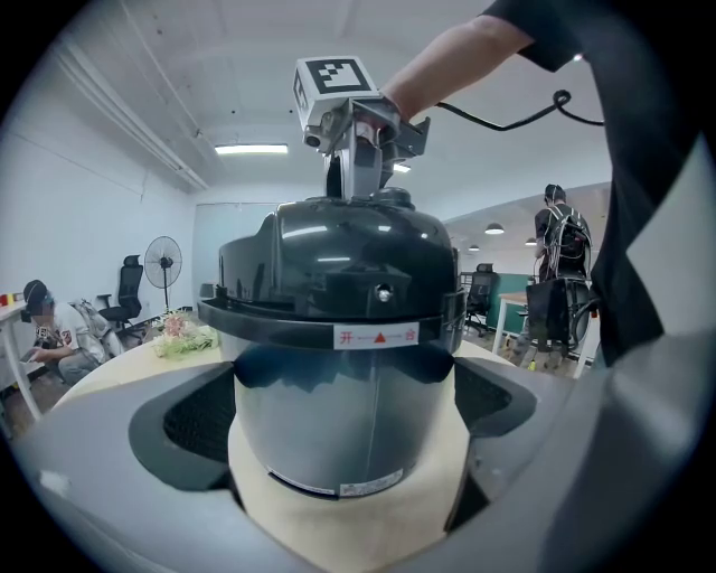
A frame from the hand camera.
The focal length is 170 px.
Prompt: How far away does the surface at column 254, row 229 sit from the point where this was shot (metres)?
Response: 3.296

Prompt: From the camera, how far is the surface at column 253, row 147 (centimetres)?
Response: 200.6

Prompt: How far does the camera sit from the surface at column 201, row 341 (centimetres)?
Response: 34.9

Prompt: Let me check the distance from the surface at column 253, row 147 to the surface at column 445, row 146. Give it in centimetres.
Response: 385.6

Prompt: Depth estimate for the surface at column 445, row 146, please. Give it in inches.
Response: 112.6

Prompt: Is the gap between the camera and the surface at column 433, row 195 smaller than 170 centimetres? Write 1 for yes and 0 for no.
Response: 0

